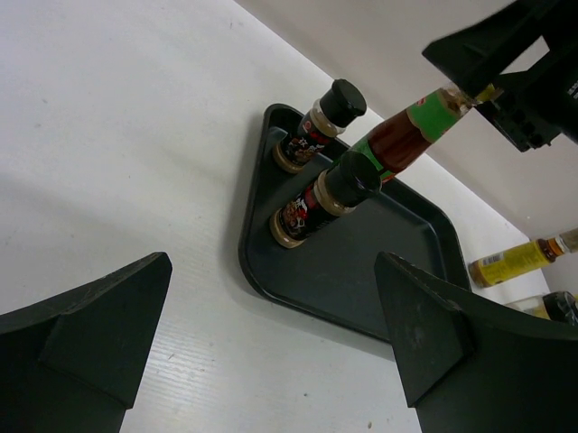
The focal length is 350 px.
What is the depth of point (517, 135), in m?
0.258
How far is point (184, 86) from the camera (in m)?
0.353
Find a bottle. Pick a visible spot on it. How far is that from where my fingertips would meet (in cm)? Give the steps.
Where the fingertips would meet: pixel (271, 260), depth ≈ 14.9 cm
Bottle: pixel (341, 104), depth ≈ 31.5 cm
Forward = object depth - fingertip depth = 31.5 - 14.9 = 16.6 cm
Right of the fingertips ≈ 5.8 cm
Down from the fingertips ≈ -12.2 cm
Straight-line distance = sqrt(forward^2 + right^2 + down^2) = sqrt(16.6^2 + 5.8^2 + (-12.2)^2) = 21.4 cm
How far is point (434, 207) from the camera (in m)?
0.517
